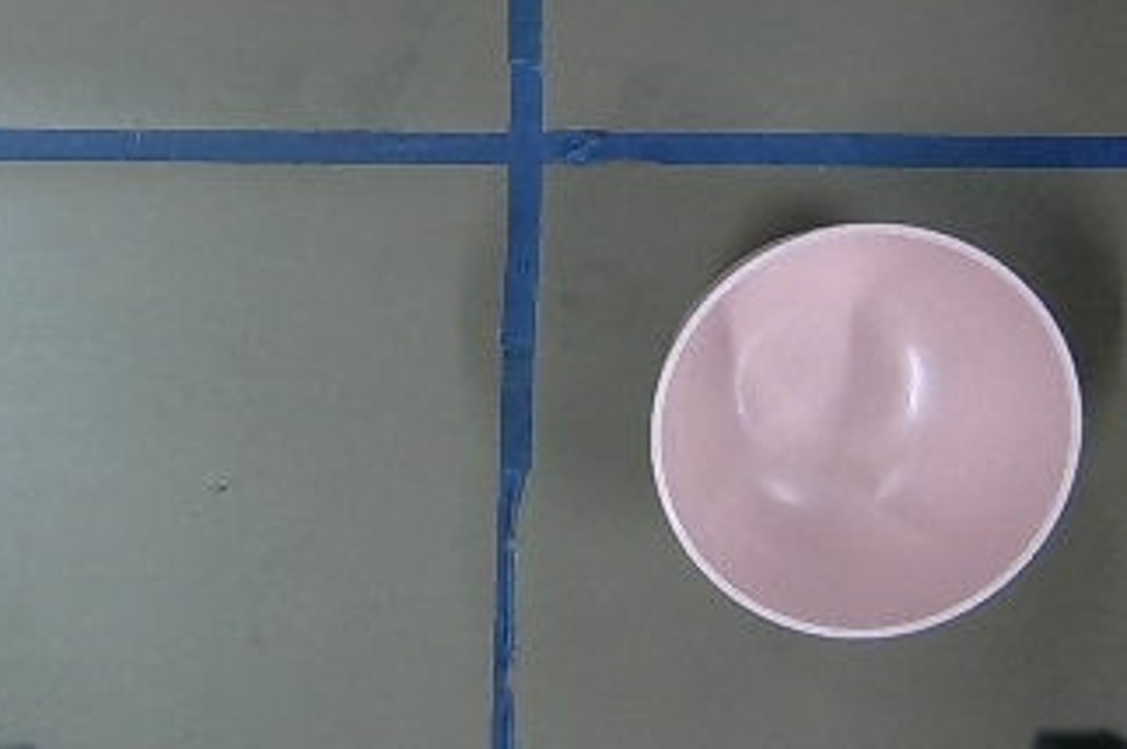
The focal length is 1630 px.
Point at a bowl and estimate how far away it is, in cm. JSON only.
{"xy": [869, 400], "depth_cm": 50.4}
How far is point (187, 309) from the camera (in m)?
0.502
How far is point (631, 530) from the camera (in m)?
0.514
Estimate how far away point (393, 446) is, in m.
0.509
